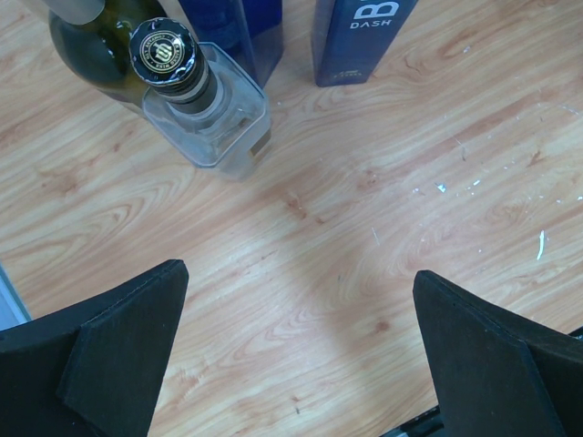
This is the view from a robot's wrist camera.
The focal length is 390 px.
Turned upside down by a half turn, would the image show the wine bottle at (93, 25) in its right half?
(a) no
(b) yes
(b)
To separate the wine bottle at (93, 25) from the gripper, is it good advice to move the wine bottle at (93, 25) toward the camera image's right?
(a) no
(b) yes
(a)
